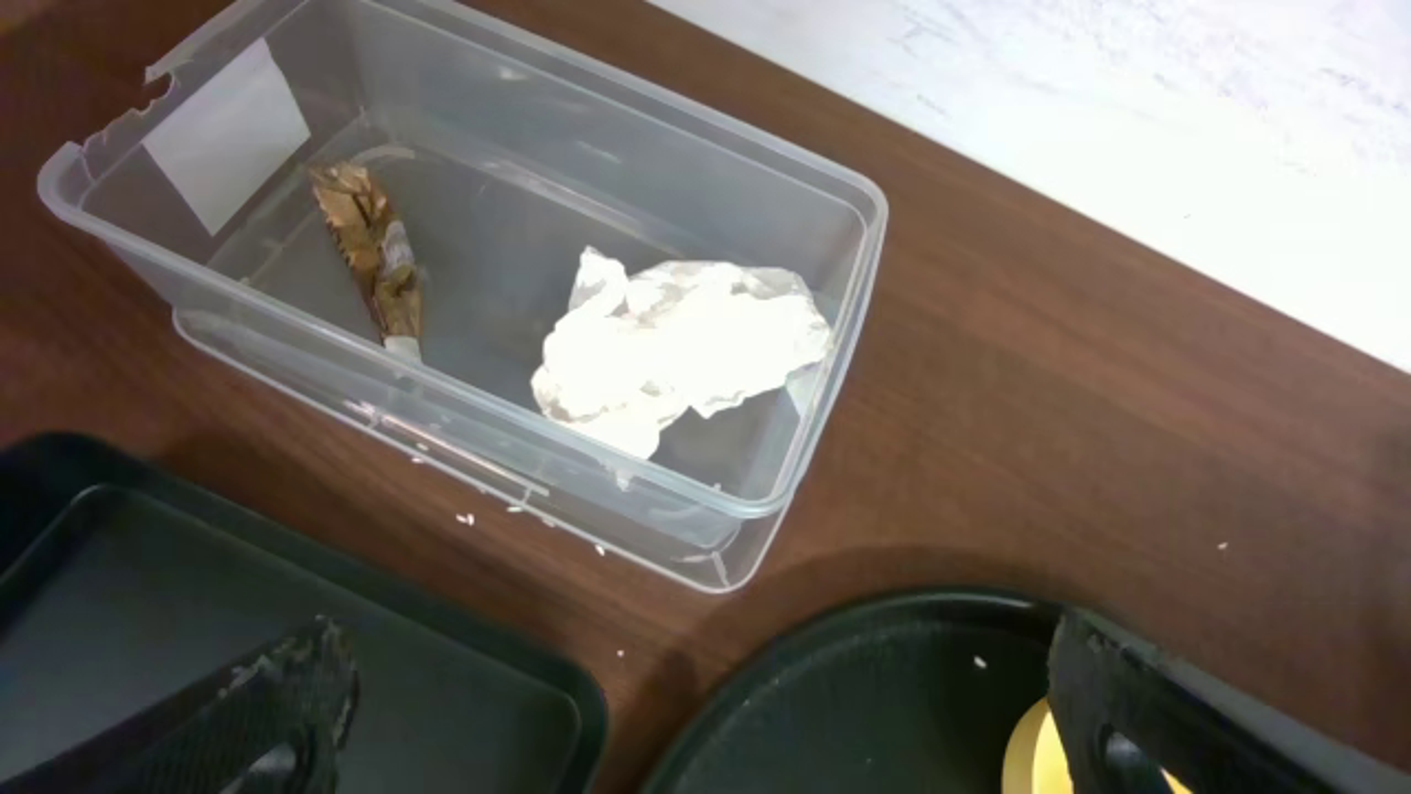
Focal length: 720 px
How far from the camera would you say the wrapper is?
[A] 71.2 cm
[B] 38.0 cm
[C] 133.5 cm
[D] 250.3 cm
[B] 38.0 cm
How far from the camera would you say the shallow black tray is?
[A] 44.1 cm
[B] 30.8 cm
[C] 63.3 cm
[B] 30.8 cm
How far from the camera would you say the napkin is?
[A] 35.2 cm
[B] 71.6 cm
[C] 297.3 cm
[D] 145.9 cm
[A] 35.2 cm
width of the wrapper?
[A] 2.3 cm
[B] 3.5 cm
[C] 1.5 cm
[B] 3.5 cm
